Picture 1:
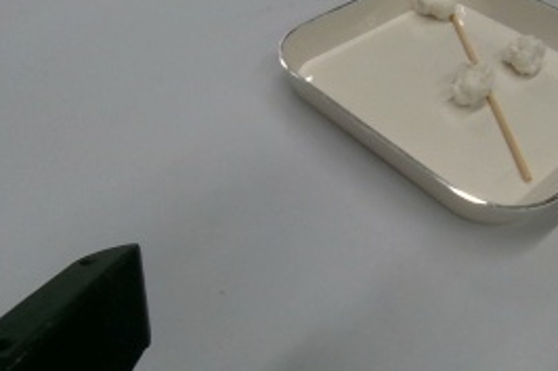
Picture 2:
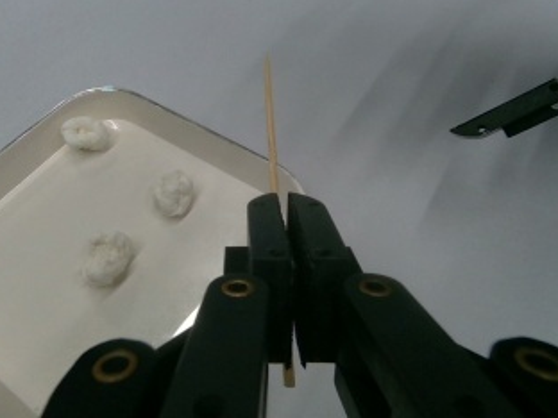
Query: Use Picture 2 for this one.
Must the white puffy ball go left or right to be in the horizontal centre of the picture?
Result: right
